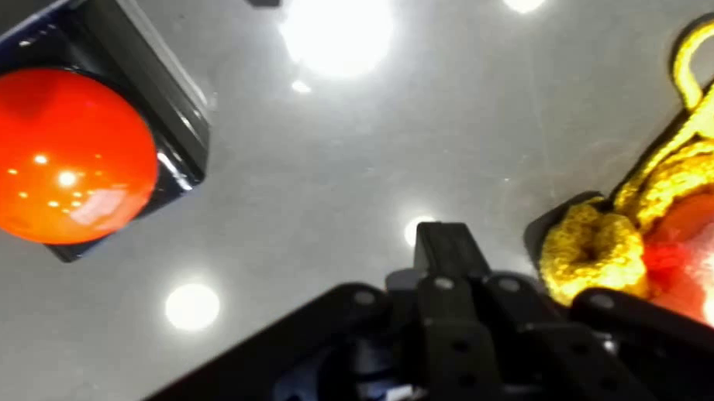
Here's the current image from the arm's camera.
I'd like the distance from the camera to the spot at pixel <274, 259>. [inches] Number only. 16.2
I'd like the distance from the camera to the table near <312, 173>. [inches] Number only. 15.1
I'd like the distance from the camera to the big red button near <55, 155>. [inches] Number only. 9.4
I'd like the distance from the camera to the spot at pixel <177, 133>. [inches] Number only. 11.6
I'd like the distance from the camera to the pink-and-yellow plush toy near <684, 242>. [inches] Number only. 15.5
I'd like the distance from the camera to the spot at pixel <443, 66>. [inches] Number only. 14.3
